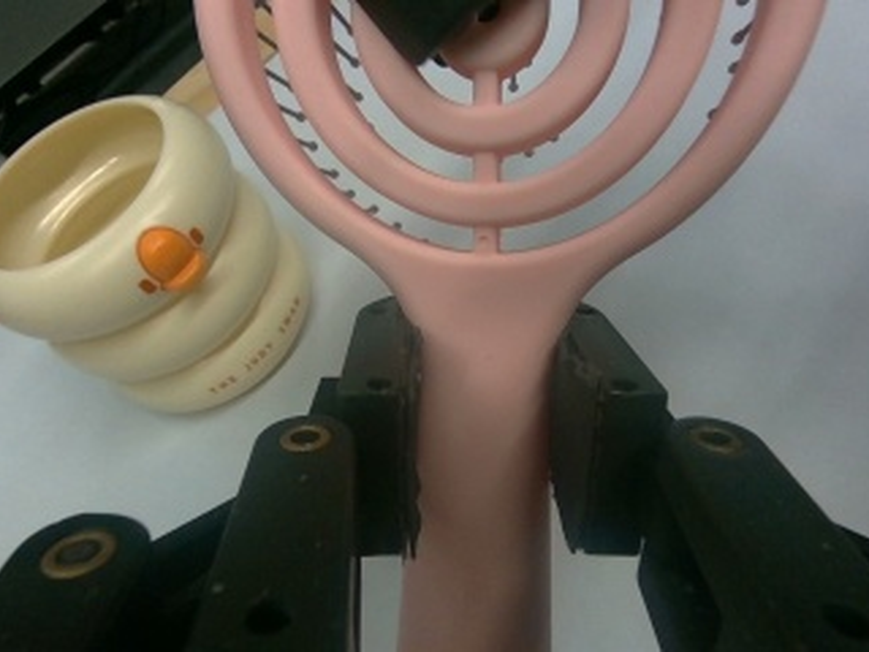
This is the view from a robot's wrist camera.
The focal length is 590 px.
The cream holder located at x=131, y=262 or the pink brush located at x=487, y=297: which one is farther away from the camera? Answer: cream holder
Width across the cream holder located at x=131, y=262, please. [centimeters] Answer: 12.6
Any idea how far the pink brush located at x=487, y=297 is from the cream holder located at x=131, y=262 in centimeters? Answer: 14.1
